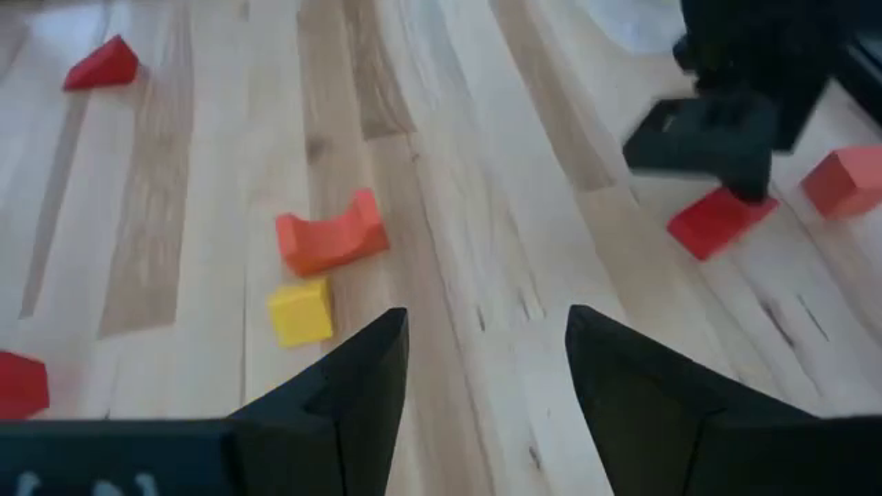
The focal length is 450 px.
Operator: The red bar block at x=844, y=183: left or right of the hand?
Robot: right
Operator: Is the gripper to the left of the red-orange arch block at x=323, y=243 in the image?
Robot: no
Operator: Is the yellow cube left or right of the robot hand?
Robot: left
Operator: What's the approach-axis offset to the red bar block at x=844, y=183 from the fingertips? Report lengths in millimeters. Leave out the unit.
Robot: 169
Operator: Measured only along the gripper's pointing direction, how far away from the fingertips is the red-orange arch block at x=323, y=243? Report lengths in millimeters. Leave out the unit.
Robot: 165
Operator: Would the hand remain short of the yellow cube following a 96mm forward move along its axis?
Robot: yes
